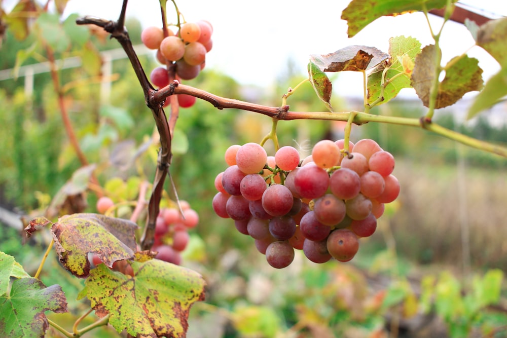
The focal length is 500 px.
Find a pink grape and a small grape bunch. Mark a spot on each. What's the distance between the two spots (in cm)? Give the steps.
Pink grape: pixel (251, 158), depth ~ 29.9 cm
Small grape bunch: pixel (306, 198), depth ~ 29.3 cm
Gap across the image ~ 4.0 cm
Depth gap = 29.9 - 29.3 = 0.6 cm
Total distance = sqrt(gap across the image**2 + depth gap**2) = sqrt(4.0**2 + 0.6**2) = 4.0 cm
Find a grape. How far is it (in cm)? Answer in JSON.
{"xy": [329, 210], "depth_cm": 27.9}
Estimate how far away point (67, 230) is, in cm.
31.5
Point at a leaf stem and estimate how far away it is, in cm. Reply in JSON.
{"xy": [44, 259], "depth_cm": 32.0}
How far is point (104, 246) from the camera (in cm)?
31.3
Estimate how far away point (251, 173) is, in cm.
30.6
